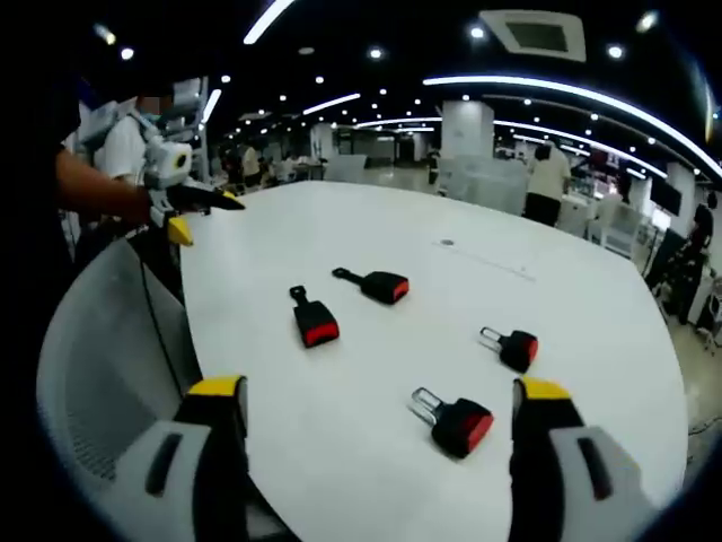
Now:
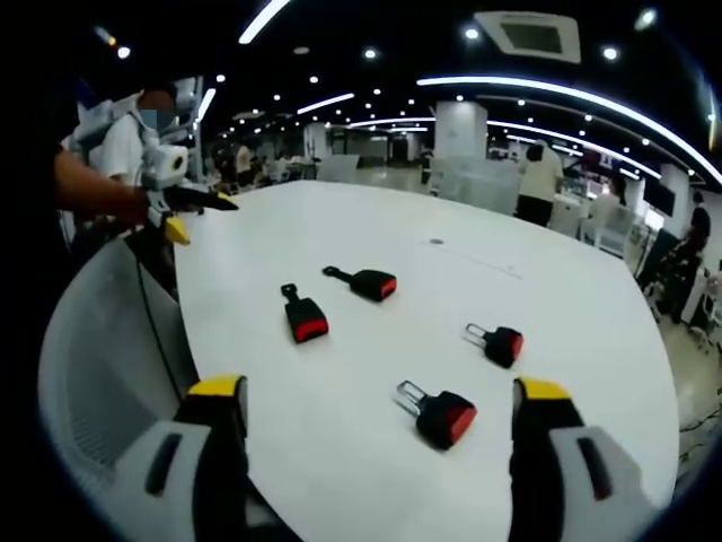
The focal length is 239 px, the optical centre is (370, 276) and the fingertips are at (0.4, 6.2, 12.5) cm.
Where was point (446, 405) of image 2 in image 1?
[463, 414]
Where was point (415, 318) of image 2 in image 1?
[428, 322]
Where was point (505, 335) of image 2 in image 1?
[521, 339]
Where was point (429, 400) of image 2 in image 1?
[445, 407]
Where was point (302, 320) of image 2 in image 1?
[312, 324]
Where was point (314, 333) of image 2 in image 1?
[324, 338]
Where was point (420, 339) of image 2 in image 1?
[433, 343]
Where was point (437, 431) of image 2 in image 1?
[453, 439]
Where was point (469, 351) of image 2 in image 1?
[484, 356]
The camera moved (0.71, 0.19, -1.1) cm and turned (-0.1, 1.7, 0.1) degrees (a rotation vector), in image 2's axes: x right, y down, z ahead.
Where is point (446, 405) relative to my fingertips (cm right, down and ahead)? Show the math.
In image 1: (463, 414)
Lens distortion: too large to triangulate
Depth ≈ 19.5 cm
Right of the camera ≈ 7.2 cm
Down from the camera ≈ 12.3 cm
Offset = (right, down, depth) - fingertips = (7.2, 12.3, 19.5) - (0.4, 6.2, 12.5) = (6.8, 6.1, 7.0) cm
If I closed now, would that point be between the fingertips? no
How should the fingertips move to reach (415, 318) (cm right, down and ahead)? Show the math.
In image 1: (428, 322)
Lens distortion: small
Corrected for the turn = (428, 322) rotated by (0.1, -1.7, -0.1) degrees = (421, 321)
Disparity in x = 421 - 415 = 6 px, too small to triangulate
Depth ≈ 35.3 cm
Right of the camera ≈ 6.8 cm
Down from the camera ≈ 6.4 cm
Offset = (right, down, depth) - fingertips = (6.8, 6.4, 35.3) - (0.4, 6.2, 12.5) = (6.4, 0.2, 22.8) cm
If I closed now, would that point be between the fingertips? no
